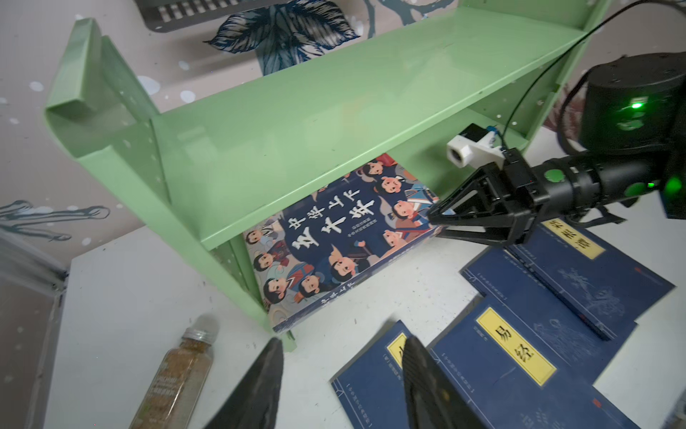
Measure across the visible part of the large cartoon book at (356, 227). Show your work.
True size ≈ 24.2 cm
Opposite edges: (258, 285), (426, 187)
Apparent size = √((426 − 258)² + (285 − 187)²) = 194 px
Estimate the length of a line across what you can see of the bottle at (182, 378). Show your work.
True size ≈ 5.9 cm
Opposite edges: (159, 367), (201, 388)
Apparent size = √((201 − 159)² + (388 − 367)²) = 47 px
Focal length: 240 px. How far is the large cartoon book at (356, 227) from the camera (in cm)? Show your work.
Distance from the camera = focal length × true size ÷ apparent size = 240 × 24.2 ÷ 194 = 29.9 cm
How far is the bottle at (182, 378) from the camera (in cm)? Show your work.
Distance from the camera = focal length × true size ÷ apparent size = 240 × 5.9 ÷ 47 = 30.1 cm
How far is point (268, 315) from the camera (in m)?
0.252
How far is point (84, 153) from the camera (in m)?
0.099
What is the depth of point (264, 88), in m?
0.282
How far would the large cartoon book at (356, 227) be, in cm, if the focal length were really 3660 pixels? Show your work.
Distance from the camera = focal length × true size ÷ apparent size = 3660 × 24.2 ÷ 194 = 456.6 cm
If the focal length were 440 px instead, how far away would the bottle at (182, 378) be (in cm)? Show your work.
Distance from the camera = focal length × true size ÷ apparent size = 440 × 5.9 ÷ 47 = 55.2 cm
